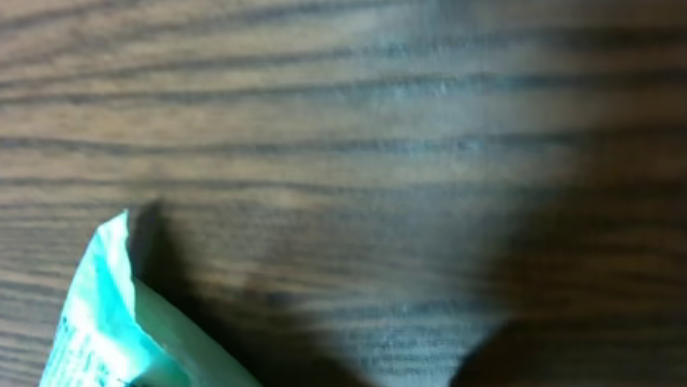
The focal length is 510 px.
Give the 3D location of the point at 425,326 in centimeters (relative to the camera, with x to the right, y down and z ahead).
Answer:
(1.5, 2.4, 9.2)

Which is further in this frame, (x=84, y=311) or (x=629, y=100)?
(x=84, y=311)

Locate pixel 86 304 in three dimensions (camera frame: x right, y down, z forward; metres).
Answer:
(-0.053, 0.023, 0.100)

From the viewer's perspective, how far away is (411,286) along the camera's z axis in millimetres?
91

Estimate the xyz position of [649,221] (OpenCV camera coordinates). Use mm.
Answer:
(44, 4, 77)

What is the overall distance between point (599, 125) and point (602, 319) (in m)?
0.031

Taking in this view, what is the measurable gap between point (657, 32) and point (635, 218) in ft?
0.083

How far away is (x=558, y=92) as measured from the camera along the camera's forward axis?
7.5 cm

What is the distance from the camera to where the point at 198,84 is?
92mm

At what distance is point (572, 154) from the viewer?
77mm

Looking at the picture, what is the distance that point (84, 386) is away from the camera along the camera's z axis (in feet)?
0.327

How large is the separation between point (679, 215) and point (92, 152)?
10.5 centimetres

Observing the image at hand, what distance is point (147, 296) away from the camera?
0.102 meters

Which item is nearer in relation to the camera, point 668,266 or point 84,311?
point 668,266

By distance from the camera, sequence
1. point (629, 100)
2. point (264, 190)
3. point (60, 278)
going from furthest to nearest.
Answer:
point (60, 278), point (264, 190), point (629, 100)

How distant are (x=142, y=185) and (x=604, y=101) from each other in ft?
0.272

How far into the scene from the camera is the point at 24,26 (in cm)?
10.1

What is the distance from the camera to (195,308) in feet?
0.355

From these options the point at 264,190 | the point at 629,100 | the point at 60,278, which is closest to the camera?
the point at 629,100

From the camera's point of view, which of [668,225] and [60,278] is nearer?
[668,225]

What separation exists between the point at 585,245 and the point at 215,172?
6.4cm

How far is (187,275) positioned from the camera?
0.106 m
